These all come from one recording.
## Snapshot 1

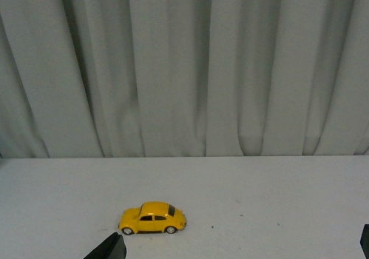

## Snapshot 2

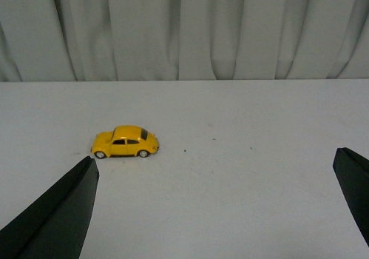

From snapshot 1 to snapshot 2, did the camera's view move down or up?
down
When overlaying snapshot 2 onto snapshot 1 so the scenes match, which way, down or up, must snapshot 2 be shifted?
down
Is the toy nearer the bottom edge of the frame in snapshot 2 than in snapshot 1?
no
